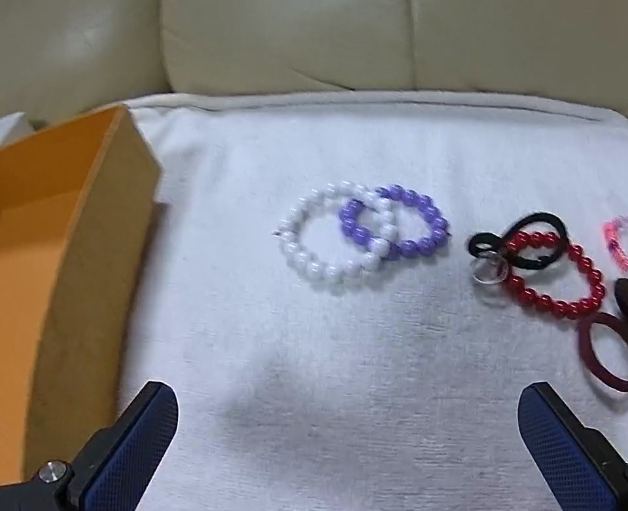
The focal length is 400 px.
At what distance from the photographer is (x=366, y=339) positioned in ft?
0.59

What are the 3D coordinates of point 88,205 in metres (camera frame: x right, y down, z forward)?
(-0.110, -0.025, 0.173)

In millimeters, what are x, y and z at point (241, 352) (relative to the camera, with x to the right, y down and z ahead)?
(-35, 45, 184)

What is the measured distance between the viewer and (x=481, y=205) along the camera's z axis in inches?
8.88

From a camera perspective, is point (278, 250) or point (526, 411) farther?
point (278, 250)

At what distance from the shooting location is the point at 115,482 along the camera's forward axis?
70mm

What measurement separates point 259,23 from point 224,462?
33.0cm

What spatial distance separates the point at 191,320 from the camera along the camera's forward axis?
7.79 inches

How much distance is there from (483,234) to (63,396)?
208 millimetres

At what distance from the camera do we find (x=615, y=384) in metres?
0.14

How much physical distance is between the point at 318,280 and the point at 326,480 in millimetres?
98

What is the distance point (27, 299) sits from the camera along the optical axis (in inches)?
8.55

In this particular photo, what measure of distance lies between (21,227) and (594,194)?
0.43 meters

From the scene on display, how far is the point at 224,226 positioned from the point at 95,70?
0.28 m

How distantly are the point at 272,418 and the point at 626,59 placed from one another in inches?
16.38

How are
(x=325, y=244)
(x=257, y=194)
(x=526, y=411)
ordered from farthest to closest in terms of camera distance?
(x=257, y=194), (x=325, y=244), (x=526, y=411)

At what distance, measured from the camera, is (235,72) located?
1.093ft

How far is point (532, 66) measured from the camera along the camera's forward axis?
28.2 cm

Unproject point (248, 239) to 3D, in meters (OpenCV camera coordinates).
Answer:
(-0.037, -0.009, 0.228)

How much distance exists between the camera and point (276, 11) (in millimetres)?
301

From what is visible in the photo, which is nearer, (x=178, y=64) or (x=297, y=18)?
(x=297, y=18)

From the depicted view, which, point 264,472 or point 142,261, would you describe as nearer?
point 264,472

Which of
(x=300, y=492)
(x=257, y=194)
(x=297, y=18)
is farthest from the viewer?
(x=297, y=18)
